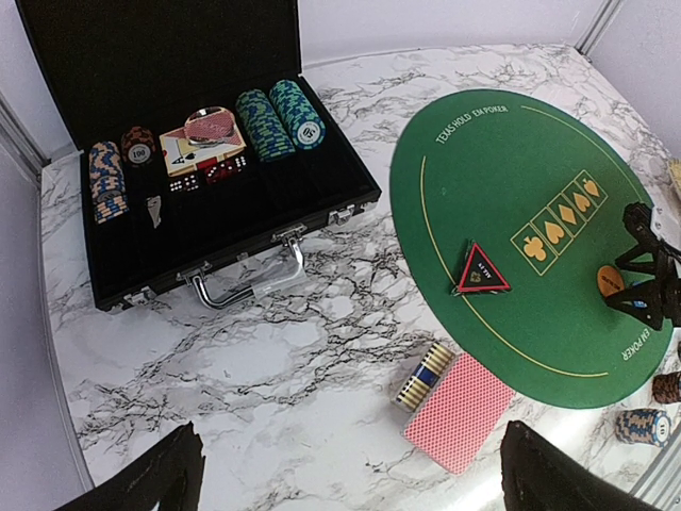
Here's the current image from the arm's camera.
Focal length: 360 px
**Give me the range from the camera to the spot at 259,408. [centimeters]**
28.6 cm

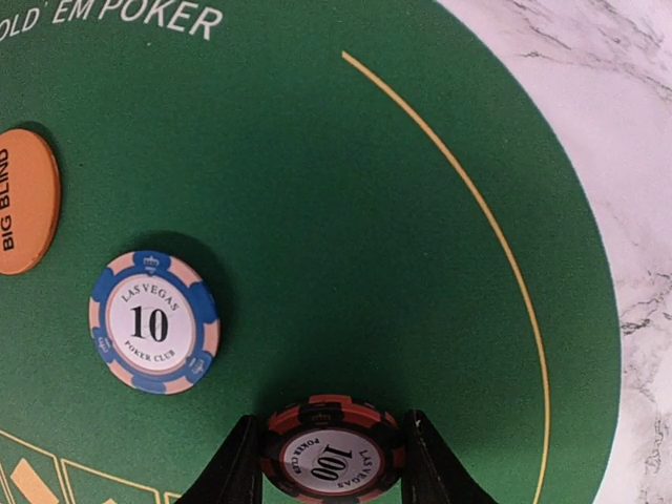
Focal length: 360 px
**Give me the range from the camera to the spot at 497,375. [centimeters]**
9.7 cm

